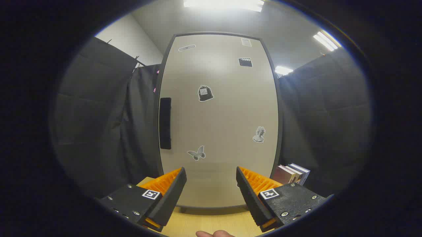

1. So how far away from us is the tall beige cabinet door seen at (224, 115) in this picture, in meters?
0.273 meters
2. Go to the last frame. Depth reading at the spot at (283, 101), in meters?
0.869 meters
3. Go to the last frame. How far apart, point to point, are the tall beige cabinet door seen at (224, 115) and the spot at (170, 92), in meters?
0.160 meters
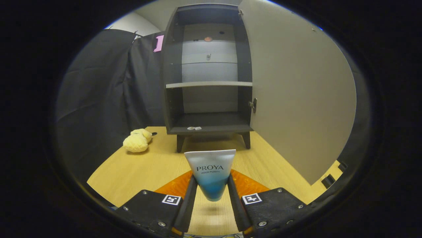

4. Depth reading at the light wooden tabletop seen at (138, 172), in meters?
0.301 meters
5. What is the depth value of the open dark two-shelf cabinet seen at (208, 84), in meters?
0.332 meters
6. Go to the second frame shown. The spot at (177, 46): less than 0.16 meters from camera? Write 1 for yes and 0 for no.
0
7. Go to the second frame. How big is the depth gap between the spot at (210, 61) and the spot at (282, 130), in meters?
0.303 meters
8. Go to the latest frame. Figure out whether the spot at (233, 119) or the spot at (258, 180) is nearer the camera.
the spot at (258, 180)
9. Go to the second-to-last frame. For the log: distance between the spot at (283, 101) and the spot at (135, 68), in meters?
1.702 meters
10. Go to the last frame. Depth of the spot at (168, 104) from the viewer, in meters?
0.373 meters
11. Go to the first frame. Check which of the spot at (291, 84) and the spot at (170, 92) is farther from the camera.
the spot at (291, 84)
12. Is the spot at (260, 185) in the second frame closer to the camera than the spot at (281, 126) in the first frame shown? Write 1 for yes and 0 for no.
1
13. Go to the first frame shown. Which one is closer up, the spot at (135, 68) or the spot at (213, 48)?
the spot at (213, 48)
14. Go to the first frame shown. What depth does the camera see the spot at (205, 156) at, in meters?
0.268 meters
